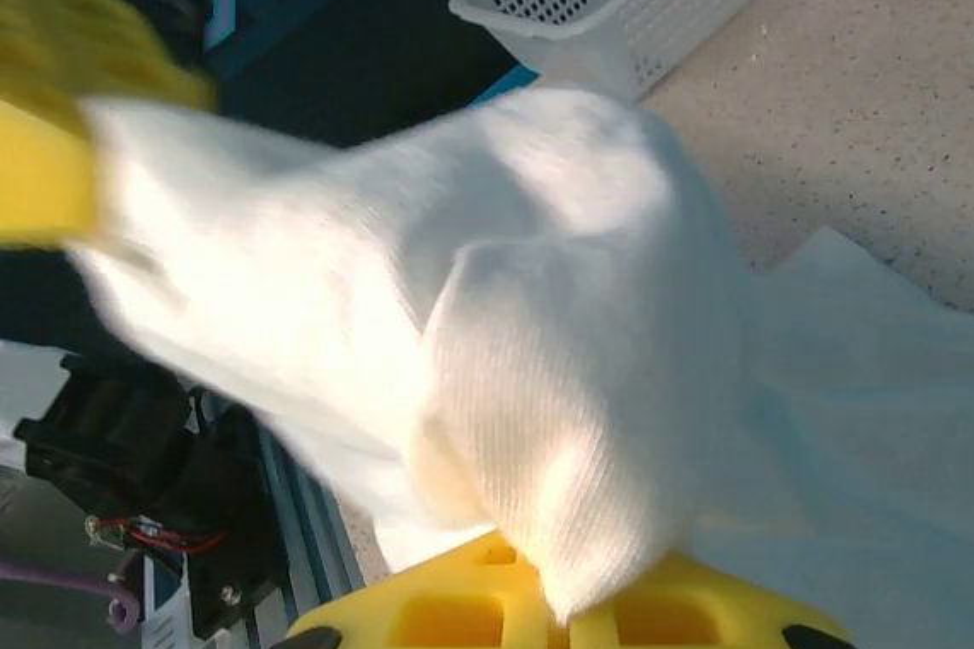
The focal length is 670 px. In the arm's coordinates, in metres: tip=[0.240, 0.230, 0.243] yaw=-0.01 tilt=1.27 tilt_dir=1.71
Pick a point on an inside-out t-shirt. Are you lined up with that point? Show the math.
Inside-out t-shirt: at (512, 335)
Where the gripper would land if it went straight down: (558, 555)
Gap right in the image: about 0.011 m, after correcting for the viewing angle (in raw pixels, the point is left of the landing spot)
Gap up in the image: about 0.009 m
Image right, in the arm's axes = (cos(yaw), sin(yaw)) = (cos(-0.01), sin(-0.01)) = (1.000, -0.010)
Image up, in the arm's axes = (-sin(yaw), cos(yaw)) = (0.010, 1.000)
Move = gap right * image right + gap up * image up = 0.011 * (1.000, -0.010) + 0.009 * (0.010, 1.000) = (0.011, 0.009) m
New position = tip + move = (0.240, 0.230) + (0.011, 0.009) = (0.251, 0.239) m
Length of the move = sqrt(0.011^2 + 0.009^2) = 0.014 m
Lined up (within 0.02 m)? 0.014 < 0.02, so yes
